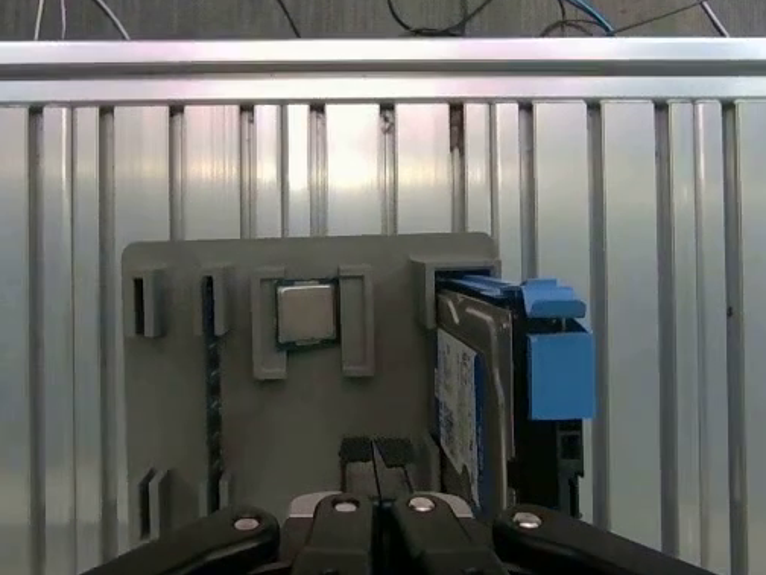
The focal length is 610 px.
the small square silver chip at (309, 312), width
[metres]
0.031m or so.

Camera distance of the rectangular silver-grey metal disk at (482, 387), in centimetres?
Its depth is about 21.6cm.

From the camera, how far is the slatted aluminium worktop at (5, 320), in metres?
0.339m or so.

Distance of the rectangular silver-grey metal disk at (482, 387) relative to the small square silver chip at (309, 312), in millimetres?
I'd say 127mm.

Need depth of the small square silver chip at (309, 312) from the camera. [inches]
It's about 12.7in away.

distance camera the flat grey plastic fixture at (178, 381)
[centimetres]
The flat grey plastic fixture at (178, 381) sits about 33.0cm away.

